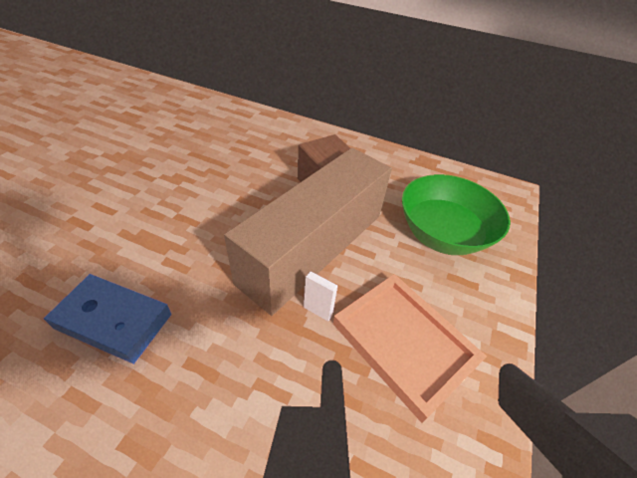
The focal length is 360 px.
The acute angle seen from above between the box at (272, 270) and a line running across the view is 50°.
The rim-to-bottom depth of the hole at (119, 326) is 3 mm.
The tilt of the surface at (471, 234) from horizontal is 0°.
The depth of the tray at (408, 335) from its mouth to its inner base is 8 mm.
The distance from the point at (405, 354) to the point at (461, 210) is 223 mm.
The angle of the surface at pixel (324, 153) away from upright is 90°.
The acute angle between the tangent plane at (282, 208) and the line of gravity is 90°.
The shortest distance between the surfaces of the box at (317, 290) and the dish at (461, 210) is 132 mm.
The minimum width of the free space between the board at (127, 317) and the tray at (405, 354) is 152 mm.
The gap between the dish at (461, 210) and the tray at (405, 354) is 59 mm.
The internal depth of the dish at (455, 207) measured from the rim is 29 mm.
